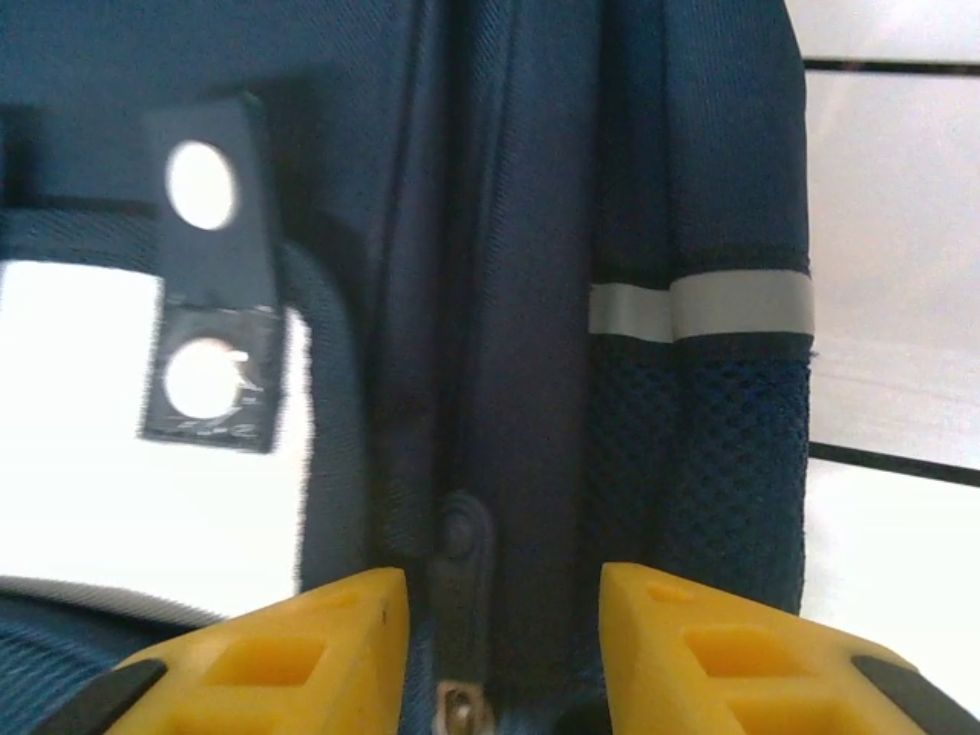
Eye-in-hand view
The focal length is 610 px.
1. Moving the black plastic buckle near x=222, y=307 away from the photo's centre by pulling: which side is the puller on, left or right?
Left
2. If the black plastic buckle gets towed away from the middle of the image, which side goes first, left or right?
Left
